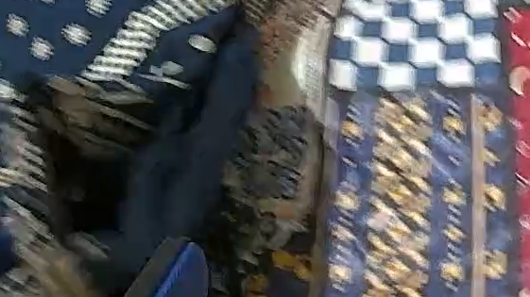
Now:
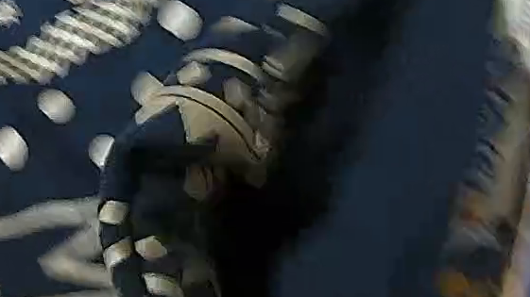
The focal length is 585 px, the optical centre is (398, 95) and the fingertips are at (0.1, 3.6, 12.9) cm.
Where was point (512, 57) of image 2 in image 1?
[303, 114]
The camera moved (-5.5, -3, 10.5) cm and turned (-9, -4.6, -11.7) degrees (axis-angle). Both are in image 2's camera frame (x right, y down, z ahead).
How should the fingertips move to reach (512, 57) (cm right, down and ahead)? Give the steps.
In image 1: (303, 114)
Lens distortion: small
Corrected for the turn = (303, 114) rotated by (9, 4.6, 11.7) degrees = (357, 8)
Disparity in x = 357 − 512 = -155 px
Pixels from centre = 357 − 398 = -41 px
Depth = (focal length × move right − pixels from centre × move ahead) / disparity = (585 × (-5.5) − (-41) × 10.5) / (-155) = (-3217.5 − (-430.5)) / (-155) = -2787 / (-155) = 18.0 cm
Right of the camera = (x − centre x) × depth / focal length = (512 − 398) × 18.0 / 585 = 3.5 cm
Down from the camera = (y − centre y) × depth / focal length = (57 − 95) × 18.0 / 585 = -1.2 cm
Offset = (right, down, depth) − fingertips = (3.5, -1.2, 18.0) − (0.1, 3.6, 12.9) = (3.4, -4.8, 5.1) cm
Would closing now pinch that exact spot? no
